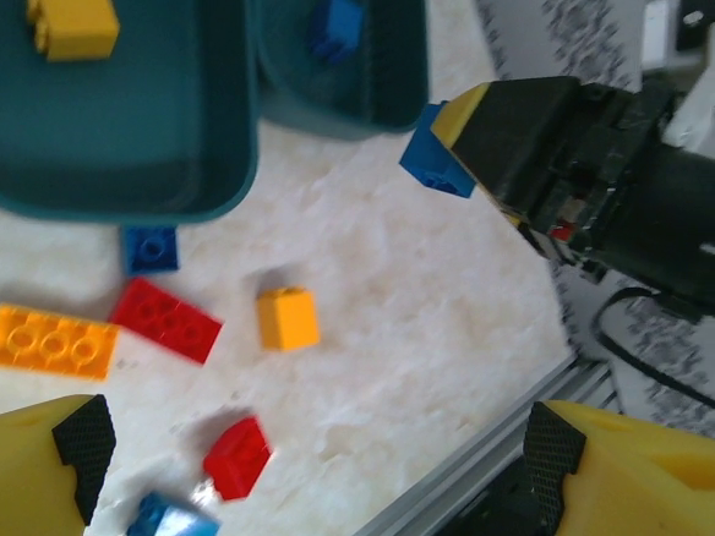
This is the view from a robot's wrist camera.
To keep a napkin apart from the red lego seen at (147,310), which side of the photo, left or right, should it be placed on?
Answer: Right
Which way, right or left, is the correct direction to pan the camera to centre the blue brick seen at (147,247)?
Answer: Left
